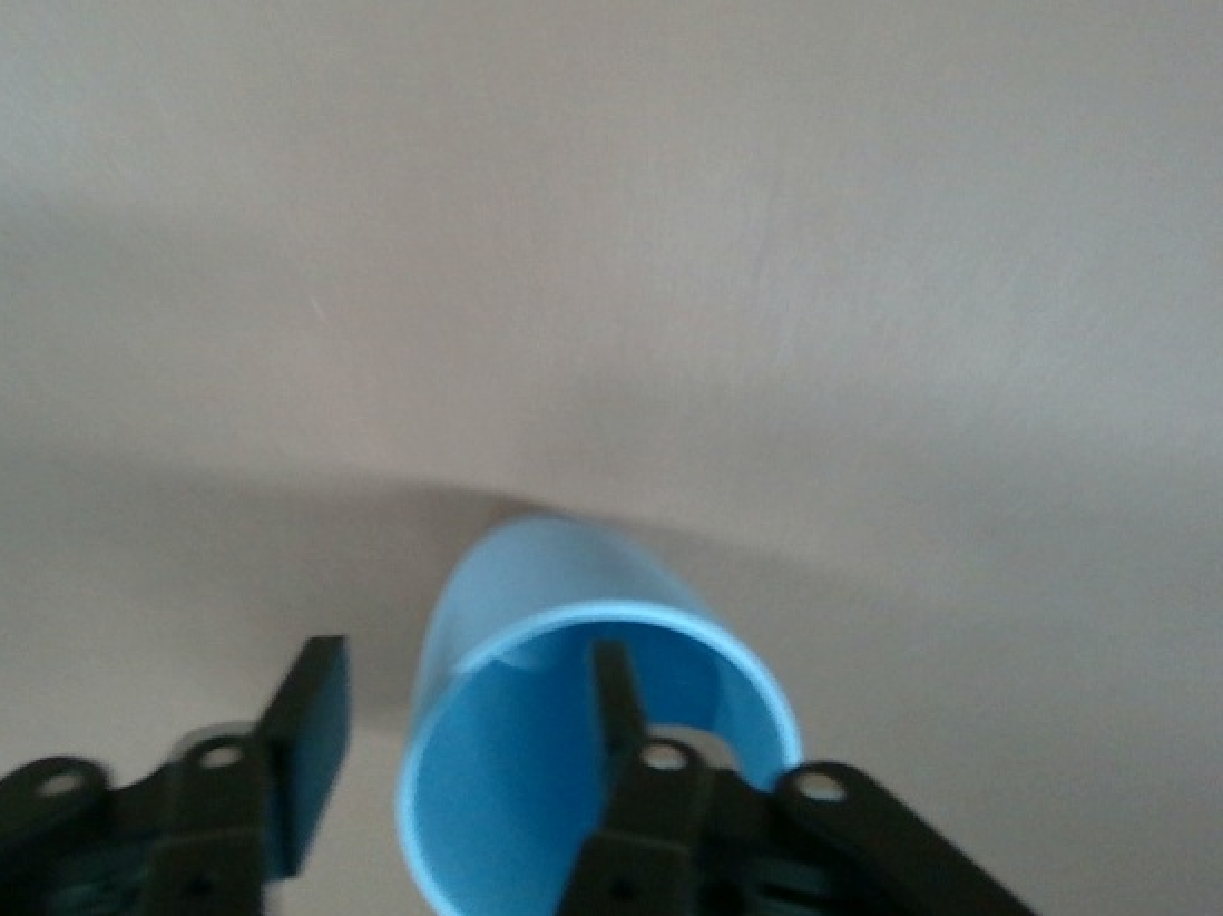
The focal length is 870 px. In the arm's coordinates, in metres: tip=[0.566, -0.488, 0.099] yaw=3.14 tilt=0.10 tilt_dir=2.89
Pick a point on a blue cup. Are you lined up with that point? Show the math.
Blue cup: pixel (555, 585)
Where the gripper would land: (455, 606)
Gap right in the image ≈ 0.019 m
Gap up in the image ≈ 0.023 m
Image right, in the arm's axes = (cos(yaw), sin(yaw)) = (cos(3.14), sin(3.14)) = (-1.000, 0.002)
Image up, in the arm's axes = (-sin(yaw), cos(yaw)) = (-0.002, -1.000)
Move = gap right · image right + gap up · image up = 0.019 · (-1.000, 0.002) + 0.023 · (-0.002, -1.000) = (-0.019, -0.023) m
Target = tip + move = (0.566, -0.488) + (-0.019, -0.023) = (0.547, -0.511) m
Length of the move = √((-0.019)² + (-0.023)²) = 0.030 m
Lined up (within 0.02 m)? 0.030 ≥ 0.02, so no
